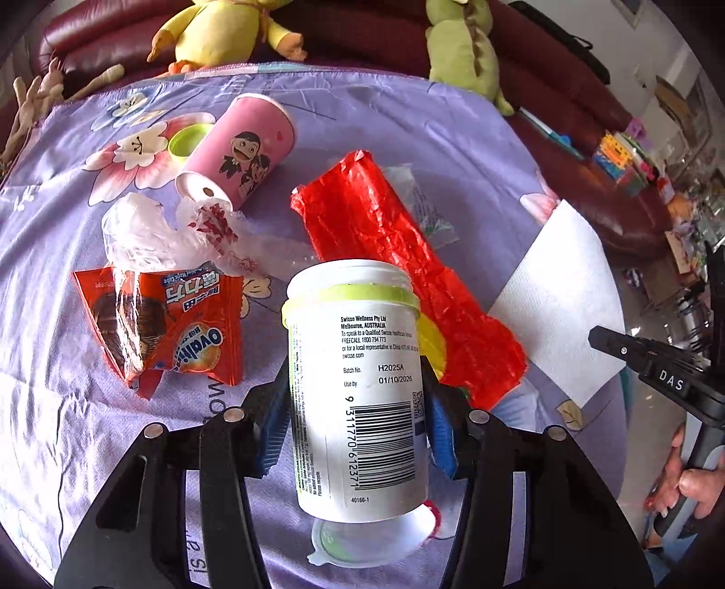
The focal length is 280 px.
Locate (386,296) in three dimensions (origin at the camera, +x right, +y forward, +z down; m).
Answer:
(0.011, 0.091, 0.001)

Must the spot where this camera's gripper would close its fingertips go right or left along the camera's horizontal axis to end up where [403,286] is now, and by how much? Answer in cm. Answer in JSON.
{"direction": "right", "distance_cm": 1.8}

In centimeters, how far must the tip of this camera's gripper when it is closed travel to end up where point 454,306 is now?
8.8

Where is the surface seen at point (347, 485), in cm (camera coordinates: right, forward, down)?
(-0.2, 7.1, 5.8)

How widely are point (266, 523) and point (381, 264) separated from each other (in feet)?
0.497

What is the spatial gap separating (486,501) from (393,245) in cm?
16.1

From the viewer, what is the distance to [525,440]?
6.7cm

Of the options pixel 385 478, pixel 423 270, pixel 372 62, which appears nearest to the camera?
pixel 385 478

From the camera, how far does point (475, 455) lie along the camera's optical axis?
0.210 ft

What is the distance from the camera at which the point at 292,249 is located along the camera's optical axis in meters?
0.170

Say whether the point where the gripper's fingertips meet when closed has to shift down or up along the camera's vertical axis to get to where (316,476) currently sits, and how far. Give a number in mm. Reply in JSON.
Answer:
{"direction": "down", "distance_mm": 24}

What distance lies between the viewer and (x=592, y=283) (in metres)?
0.169

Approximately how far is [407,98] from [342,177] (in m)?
0.309

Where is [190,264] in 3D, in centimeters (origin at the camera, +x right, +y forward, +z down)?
(-8.9, 13.3, -1.6)

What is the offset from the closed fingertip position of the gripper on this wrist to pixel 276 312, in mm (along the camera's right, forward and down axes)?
(-48, 40, -23)

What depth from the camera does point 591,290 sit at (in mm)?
170

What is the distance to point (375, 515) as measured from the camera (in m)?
0.068

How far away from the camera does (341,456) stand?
7.4 centimetres

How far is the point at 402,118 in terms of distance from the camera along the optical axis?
315mm

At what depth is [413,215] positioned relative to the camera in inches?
7.96

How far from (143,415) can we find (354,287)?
14.8 cm

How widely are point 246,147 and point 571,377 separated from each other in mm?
323

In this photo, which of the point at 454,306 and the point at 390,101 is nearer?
the point at 454,306

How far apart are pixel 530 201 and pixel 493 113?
0.204 m

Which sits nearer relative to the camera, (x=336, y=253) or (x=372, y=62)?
(x=336, y=253)

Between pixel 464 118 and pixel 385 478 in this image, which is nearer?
pixel 385 478

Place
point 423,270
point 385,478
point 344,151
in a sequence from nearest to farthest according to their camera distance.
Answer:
point 385,478 → point 423,270 → point 344,151
